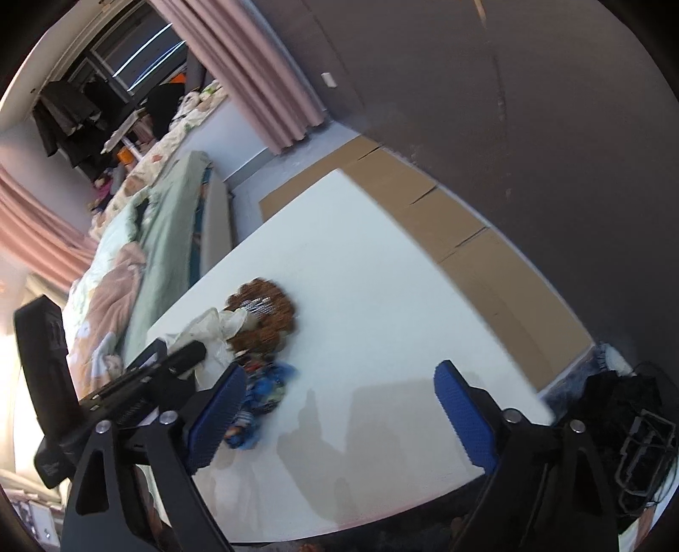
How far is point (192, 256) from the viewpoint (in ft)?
2.459

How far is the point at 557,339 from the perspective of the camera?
45.3 centimetres

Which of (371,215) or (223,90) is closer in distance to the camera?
(371,215)

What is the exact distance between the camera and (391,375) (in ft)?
0.586

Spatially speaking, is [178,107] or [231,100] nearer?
[231,100]

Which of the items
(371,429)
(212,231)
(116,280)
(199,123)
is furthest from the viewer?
(199,123)

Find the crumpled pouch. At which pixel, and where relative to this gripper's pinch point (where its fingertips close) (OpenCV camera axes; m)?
(212, 327), offset (-0.107, -0.006, 0.070)

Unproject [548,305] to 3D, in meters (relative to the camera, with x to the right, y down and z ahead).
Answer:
(0.525, 0.036, 0.501)

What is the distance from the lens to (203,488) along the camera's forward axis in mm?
193

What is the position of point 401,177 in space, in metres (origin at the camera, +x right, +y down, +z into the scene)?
(0.247, -0.451, 0.949)

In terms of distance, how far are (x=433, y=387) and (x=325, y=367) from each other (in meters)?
0.089

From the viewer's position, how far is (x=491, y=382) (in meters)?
0.140

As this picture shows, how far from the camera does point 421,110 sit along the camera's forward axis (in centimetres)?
60.9

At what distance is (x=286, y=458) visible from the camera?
0.181 metres

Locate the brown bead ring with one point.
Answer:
(265,312)

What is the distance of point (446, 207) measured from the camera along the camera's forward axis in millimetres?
783

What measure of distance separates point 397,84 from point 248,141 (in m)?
1.250

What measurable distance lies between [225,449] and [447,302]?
9.78 inches

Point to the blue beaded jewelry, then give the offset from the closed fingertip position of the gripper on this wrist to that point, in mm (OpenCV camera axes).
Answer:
(265, 391), offset (-65, 51, 80)

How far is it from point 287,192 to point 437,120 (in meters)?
0.888
